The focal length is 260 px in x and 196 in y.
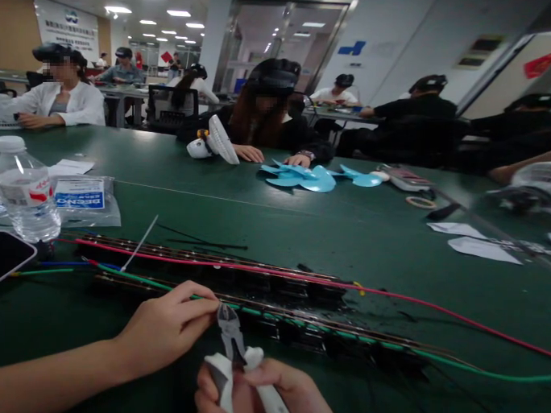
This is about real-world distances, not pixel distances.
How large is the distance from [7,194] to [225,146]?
64.1 centimetres

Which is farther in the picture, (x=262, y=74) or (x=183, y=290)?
(x=262, y=74)

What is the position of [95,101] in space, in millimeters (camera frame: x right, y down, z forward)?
(-936, -773, 1151)

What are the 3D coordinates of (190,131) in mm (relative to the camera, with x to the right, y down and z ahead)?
(-332, -410, 1007)

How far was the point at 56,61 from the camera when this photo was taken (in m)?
1.031

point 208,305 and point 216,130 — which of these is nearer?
point 208,305

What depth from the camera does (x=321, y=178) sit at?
0.917 meters

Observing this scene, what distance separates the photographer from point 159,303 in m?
0.254

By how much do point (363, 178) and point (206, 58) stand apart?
19.703ft

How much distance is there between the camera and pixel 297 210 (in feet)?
2.292

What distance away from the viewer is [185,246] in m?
0.445

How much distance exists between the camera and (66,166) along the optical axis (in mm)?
607

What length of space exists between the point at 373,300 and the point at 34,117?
132.0cm

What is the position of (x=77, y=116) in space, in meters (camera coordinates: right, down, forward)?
(-0.918, -0.588, 0.993)

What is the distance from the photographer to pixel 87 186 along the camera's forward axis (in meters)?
0.484

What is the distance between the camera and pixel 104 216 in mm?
432

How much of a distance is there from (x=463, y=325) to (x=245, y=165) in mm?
685

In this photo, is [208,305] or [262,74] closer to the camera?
[208,305]

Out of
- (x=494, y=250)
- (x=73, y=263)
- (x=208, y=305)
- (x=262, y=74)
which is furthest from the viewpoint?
(x=262, y=74)

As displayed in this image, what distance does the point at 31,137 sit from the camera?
0.800m

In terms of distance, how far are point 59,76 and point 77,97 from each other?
173 mm

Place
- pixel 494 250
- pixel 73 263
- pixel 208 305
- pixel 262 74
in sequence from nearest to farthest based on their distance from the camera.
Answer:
1. pixel 208 305
2. pixel 73 263
3. pixel 494 250
4. pixel 262 74

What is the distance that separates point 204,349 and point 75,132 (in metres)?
1.320
